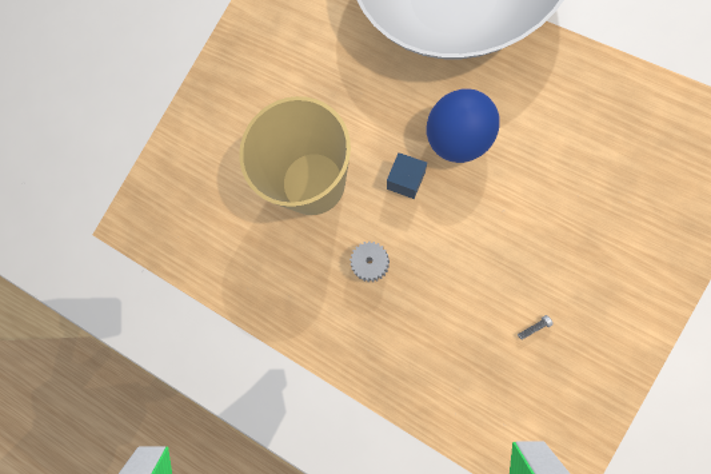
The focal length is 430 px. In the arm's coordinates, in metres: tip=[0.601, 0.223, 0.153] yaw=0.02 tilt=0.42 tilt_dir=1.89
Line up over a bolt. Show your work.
Bolt: at (536, 327)
Going straight down, the gripper lands at: (374, 372)
Error right in the image ≈ 0.131 m
Error up in the image ≈ 0.036 m
Image right, in the arm's axes = (cos(yaw), sin(yaw)) = (cos(0.02), sin(0.02)) = (1.000, 0.020)
Image up, in the arm's axes = (-sin(yaw), cos(yaw)) = (-0.020, 1.000)
Move = error right * image right + error up * image up = 0.131 * (1.000, 0.020) + 0.036 * (-0.020, 1.000) = (0.130, 0.039) m
Target = tip + move = (0.601, 0.223) + (0.130, 0.039) = (0.731, 0.262) m
Distance to move = sqrt(0.130^2 + 0.039^2) = 0.136 m
Lined up before moving (within 0.02 m)? 0.136 >= 0.02, so no
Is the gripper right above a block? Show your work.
Block: at (406, 175)
Going straight down, the gripper lands at: (374, 372)
Error right in the image ≈ 0.031 m
Error up in the image ≈ 0.161 m
Image right, in the arm's axes = (cos(yaw), sin(yaw)) = (cos(0.02), sin(0.02)) = (1.000, 0.020)
Image up, in the arm's axes = (-sin(yaw), cos(yaw)) = (-0.020, 1.000)
Move = error right * image right + error up * image up = 0.031 * (1.000, 0.020) + 0.161 * (-0.020, 1.000) = (0.028, 0.162) m
Target = tip + move = (0.601, 0.223) + (0.028, 0.162) = (0.629, 0.385) m
Distance to move = sqrt(0.028^2 + 0.162^2) = 0.164 m
Lined up (within 0.02 m)? 0.164 >= 0.02, so no
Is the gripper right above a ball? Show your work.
Ball: at (463, 126)
Going straight down, the gripper lands at: (374, 372)
Error right in the image ≈ 0.075 m
Error up in the image ≈ 0.188 m
Image right, in the arm's axes = (cos(yaw), sin(yaw)) = (cos(0.02), sin(0.02)) = (1.000, 0.020)
Image up, in the arm's axes = (-sin(yaw), cos(yaw)) = (-0.020, 1.000)
Move = error right * image right + error up * image up = 0.075 * (1.000, 0.020) + 0.188 * (-0.020, 1.000) = (0.071, 0.190) m
Target = tip + move = (0.601, 0.223) + (0.071, 0.190) = (0.672, 0.413) m
Distance to move = sqrt(0.071^2 + 0.190^2) = 0.203 m
Lined up (within 0.02 m)? 0.203 >= 0.02, so no
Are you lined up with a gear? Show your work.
Gear: at (370, 254)
Going straight down, the gripper lands at: (374, 372)
Error right in the image ≈ 0.000 m
Error up in the image ≈ 0.098 m
Image right, in the arm's axes = (cos(yaw), sin(yaw)) = (cos(0.02), sin(0.02)) = (1.000, 0.020)
Image up, in the arm's axes = (-sin(yaw), cos(yaw)) = (-0.020, 1.000)
Move = error right * image right + error up * image up = 0.000 * (1.000, 0.020) + 0.098 * (-0.020, 1.000) = (-0.002, 0.098) m
Target = tip + move = (0.601, 0.223) + (-0.002, 0.098) = (0.599, 0.321) m
Distance to move = sqrt((-0.002)^2 + 0.098^2) = 0.098 m
Lined up (within 0.02 m)? 0.098 >= 0.02, so no
